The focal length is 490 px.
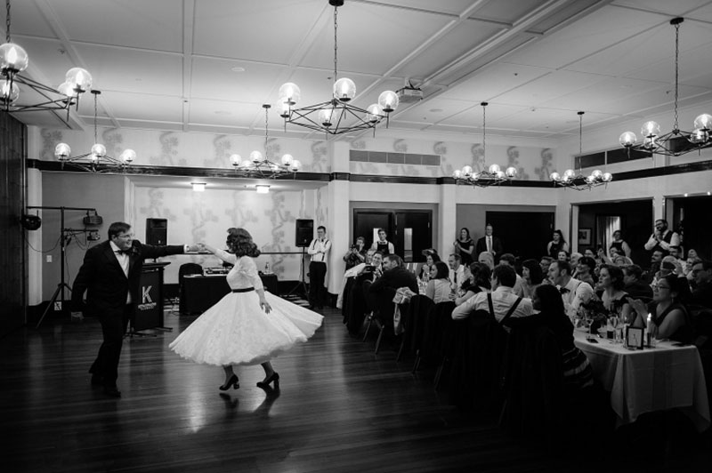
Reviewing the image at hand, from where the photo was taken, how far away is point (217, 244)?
12.1 m

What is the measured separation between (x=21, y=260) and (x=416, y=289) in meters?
7.46

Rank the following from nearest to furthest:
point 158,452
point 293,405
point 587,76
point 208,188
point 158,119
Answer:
point 158,452
point 293,405
point 587,76
point 158,119
point 208,188

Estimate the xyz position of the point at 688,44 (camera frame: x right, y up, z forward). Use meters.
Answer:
(4.13, 2.38, 6.08)

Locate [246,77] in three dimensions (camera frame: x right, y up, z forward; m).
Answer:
(-1.60, 2.32, 7.13)

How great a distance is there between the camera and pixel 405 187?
38.4 ft

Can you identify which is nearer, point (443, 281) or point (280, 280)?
point (443, 281)

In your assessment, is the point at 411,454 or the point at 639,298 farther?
the point at 639,298

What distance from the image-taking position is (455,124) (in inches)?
416

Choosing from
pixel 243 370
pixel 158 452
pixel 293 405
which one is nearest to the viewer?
pixel 158 452

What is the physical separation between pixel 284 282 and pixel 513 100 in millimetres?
7116

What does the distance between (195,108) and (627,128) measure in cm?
889

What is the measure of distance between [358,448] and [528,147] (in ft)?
34.3

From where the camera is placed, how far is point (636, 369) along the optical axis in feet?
12.2

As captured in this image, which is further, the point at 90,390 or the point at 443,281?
the point at 443,281

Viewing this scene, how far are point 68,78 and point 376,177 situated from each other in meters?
7.73

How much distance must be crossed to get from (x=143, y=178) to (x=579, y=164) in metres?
10.2

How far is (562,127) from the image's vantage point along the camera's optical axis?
10953 mm

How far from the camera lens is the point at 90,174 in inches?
399

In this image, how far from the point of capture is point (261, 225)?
12508 mm

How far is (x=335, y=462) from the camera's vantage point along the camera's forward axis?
3.58m

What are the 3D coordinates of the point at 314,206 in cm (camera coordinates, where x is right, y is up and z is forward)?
(-108, 78, 1280)

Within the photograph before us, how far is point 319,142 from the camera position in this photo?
11406 mm
